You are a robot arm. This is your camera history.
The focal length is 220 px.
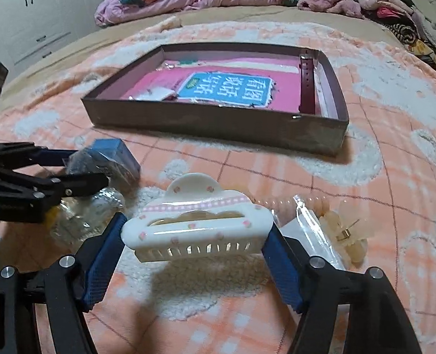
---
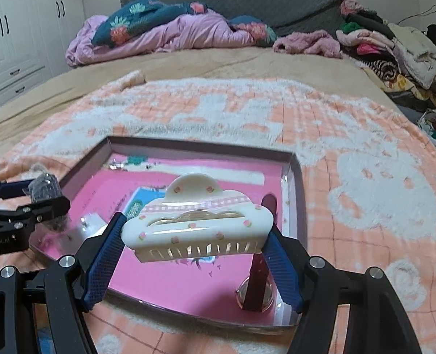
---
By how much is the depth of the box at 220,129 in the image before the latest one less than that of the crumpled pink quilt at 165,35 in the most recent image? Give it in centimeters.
96.3 cm.
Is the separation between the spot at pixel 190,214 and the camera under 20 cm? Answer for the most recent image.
Yes.
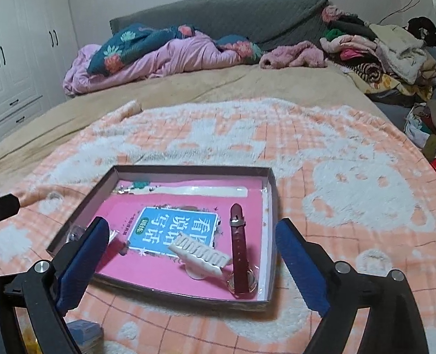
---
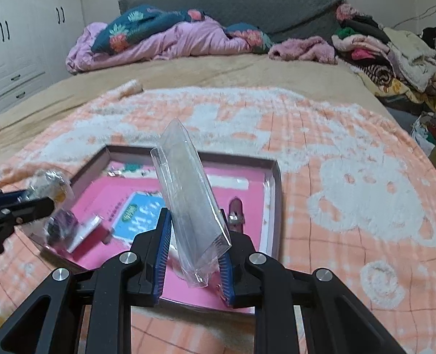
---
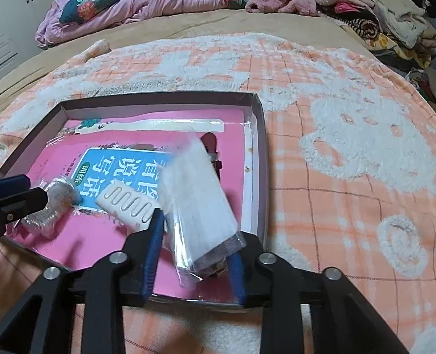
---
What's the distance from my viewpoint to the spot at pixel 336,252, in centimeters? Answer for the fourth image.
Roughly 23.2 cm.
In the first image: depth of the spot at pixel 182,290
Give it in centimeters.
Roughly 13.1 cm.
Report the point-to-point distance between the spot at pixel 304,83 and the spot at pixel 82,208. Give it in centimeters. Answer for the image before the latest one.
Roughly 82.2 cm.
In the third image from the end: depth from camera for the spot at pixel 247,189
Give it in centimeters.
Roughly 37.5 cm.
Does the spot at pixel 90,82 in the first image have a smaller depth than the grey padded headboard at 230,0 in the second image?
Yes.
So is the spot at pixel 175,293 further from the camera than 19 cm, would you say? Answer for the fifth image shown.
No.
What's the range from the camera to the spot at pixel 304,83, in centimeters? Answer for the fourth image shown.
Roughly 76.0 cm.
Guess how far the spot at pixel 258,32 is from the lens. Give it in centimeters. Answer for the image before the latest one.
Roughly 119.5 cm.
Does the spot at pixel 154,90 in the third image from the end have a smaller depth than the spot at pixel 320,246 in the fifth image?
No.
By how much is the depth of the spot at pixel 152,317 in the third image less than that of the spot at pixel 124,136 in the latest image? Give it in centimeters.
5.0 cm.
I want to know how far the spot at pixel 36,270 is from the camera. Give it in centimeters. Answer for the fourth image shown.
Roughly 20.2 cm.
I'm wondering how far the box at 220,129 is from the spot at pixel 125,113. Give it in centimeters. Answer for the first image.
Roughly 10.9 cm.
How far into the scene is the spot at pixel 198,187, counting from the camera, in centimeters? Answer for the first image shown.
Roughly 12.2 cm.
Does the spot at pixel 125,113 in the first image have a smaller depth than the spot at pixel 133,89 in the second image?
Yes.
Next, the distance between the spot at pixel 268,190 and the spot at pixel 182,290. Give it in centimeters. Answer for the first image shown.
Roughly 9.7 cm.
